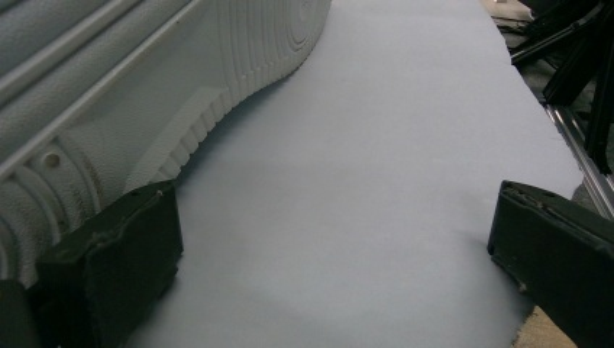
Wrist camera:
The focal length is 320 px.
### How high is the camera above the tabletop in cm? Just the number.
8.9

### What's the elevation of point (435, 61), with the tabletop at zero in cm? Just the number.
0.0

